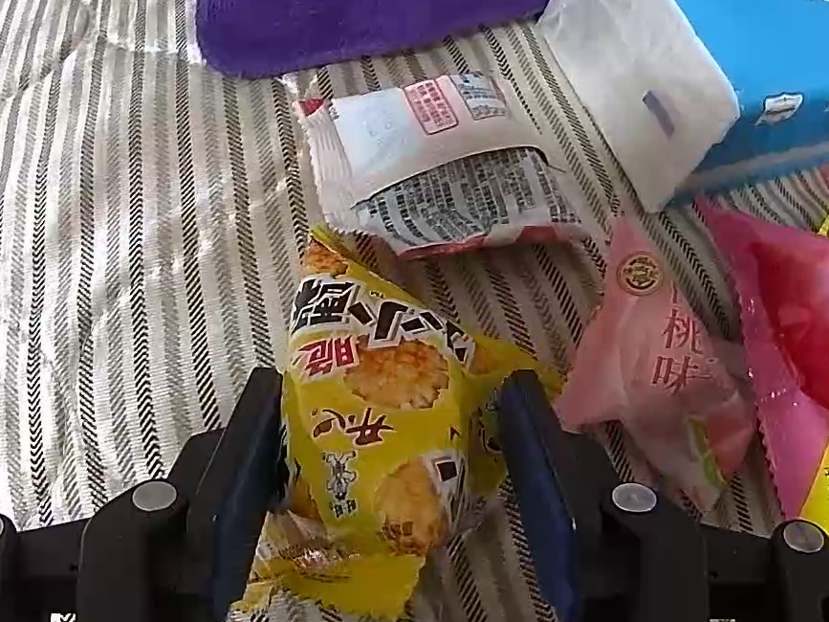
Q1. From the yellow rice-cracker packet at pixel (382,427), in which camera directions and by how much does the blue tissue pack at pixel (794,33) lie? Left/right, up/down, forward/back please. In cm, please.
A1. Right 12 cm, then up 9 cm, then forward 5 cm.

Q2. Is the white packet at pixel (439,167) less broad than 5 cm?
A2. No.

Q3. To put the white packet at pixel (439,167) where the blue tissue pack at pixel (794,33) is, should it go right or left in the photo?
A3. Right.

Q4. Versus the white packet at pixel (439,167), is the yellow rice-cracker packet at pixel (382,427) closer or farther in camera depth?
A4. Closer.

Q5. To get the white packet at pixel (439,167) onto the yellow rice-cracker packet at pixel (382,427), is the required image direction down or up?
A5. Down.

